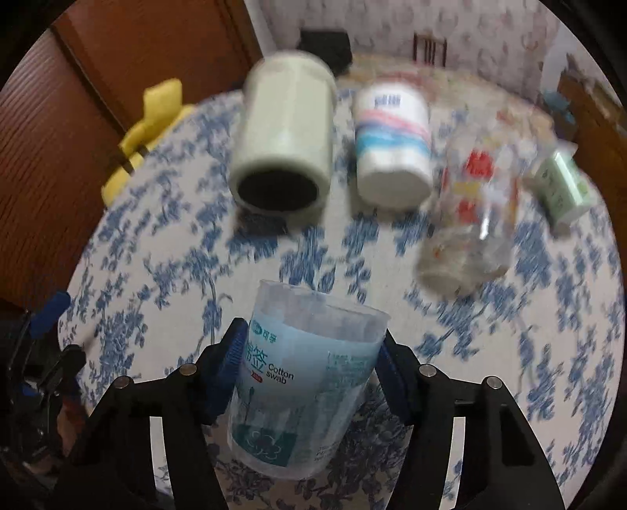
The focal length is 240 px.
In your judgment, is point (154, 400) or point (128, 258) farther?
point (128, 258)

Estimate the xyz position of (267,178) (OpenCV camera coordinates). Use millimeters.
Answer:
(-24, -48, 137)

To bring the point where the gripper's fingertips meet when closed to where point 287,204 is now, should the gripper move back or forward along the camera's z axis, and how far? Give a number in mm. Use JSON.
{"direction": "forward", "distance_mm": 33}

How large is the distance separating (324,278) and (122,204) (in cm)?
29.2

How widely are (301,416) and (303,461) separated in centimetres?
2.7

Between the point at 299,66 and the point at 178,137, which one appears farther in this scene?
the point at 178,137

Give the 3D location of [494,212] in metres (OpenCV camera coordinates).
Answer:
(0.102, -0.026, 0.100)

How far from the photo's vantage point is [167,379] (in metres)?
0.065

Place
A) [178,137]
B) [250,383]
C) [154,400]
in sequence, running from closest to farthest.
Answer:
[154,400] → [250,383] → [178,137]

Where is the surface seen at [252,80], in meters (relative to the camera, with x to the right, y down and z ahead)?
(-0.047, -0.153, 0.160)

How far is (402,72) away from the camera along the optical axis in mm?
767

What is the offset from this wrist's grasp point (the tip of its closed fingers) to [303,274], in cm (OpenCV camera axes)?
(-0.3, -2.7, 3.1)

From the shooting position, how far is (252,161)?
0.413 feet

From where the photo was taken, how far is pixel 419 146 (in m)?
0.129

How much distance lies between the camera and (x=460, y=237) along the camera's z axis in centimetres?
11.4

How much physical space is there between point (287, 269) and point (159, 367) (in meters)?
0.127

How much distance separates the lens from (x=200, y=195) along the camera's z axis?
215mm

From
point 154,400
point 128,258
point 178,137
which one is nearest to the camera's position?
point 154,400

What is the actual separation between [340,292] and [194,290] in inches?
4.29

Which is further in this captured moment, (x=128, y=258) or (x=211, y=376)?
(x=128, y=258)

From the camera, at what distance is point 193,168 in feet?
0.786

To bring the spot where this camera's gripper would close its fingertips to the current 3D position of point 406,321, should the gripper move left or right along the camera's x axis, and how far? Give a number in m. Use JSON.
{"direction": "right", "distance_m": 0.059}

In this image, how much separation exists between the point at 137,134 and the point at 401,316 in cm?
66.2

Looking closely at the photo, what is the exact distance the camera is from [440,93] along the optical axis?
66.1 cm

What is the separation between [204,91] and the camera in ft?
2.463

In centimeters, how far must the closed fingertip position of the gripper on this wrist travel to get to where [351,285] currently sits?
4.0

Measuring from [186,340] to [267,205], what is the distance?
4.50 inches
